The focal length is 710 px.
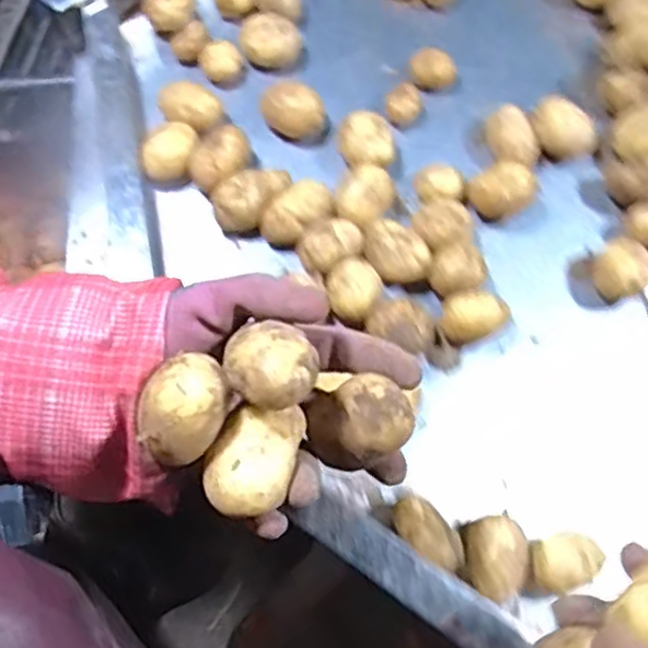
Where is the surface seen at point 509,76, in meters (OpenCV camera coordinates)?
(0.156, -0.209, 0.599)

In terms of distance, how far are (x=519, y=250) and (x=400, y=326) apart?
13.7 cm

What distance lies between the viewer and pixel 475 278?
0.492 meters

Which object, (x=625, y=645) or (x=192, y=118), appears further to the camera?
(x=192, y=118)

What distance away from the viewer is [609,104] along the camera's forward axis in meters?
0.553

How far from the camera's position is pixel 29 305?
1.082 ft

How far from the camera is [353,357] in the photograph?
1.149 ft

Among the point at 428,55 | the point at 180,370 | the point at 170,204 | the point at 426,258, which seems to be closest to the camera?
the point at 180,370

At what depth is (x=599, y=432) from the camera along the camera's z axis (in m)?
0.524

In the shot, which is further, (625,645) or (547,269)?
(547,269)

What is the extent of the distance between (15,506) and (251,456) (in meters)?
0.124

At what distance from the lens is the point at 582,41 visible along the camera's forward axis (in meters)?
0.616

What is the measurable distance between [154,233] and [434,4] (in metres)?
0.315

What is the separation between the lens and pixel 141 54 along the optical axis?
0.581 meters

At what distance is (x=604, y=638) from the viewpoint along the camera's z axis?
26.6 cm

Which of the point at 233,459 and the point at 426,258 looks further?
the point at 426,258

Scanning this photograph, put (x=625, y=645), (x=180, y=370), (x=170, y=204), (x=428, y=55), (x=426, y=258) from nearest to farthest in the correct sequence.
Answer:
1. (x=625, y=645)
2. (x=180, y=370)
3. (x=426, y=258)
4. (x=428, y=55)
5. (x=170, y=204)

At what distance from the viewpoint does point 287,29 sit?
572 mm

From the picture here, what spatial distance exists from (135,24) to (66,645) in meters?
0.492

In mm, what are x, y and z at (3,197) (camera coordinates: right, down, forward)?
(-349, -138, 748)

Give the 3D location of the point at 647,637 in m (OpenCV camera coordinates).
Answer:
(0.113, 0.109, 0.259)

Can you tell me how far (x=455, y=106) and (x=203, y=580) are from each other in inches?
33.71

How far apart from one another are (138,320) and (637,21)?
47.3 cm
